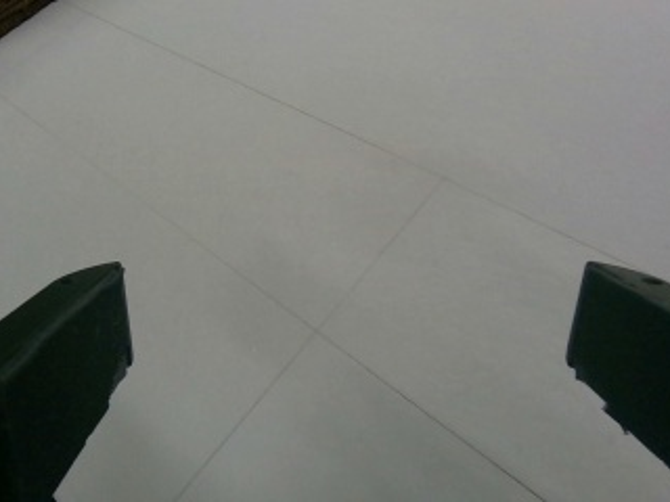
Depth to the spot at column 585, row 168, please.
~208 mm.
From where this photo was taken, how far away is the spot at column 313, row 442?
~161 mm.
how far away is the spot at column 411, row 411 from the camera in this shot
~163 mm.
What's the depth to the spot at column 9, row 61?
~313 mm.
